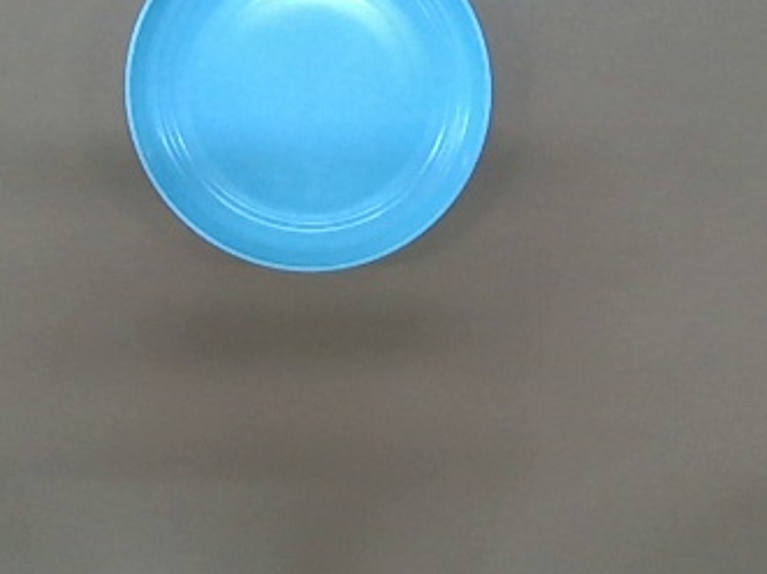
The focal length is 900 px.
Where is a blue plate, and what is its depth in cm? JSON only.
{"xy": [311, 91], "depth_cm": 50.3}
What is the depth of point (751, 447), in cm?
59.0
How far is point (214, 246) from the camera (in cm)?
53.7
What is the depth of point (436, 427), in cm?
58.0
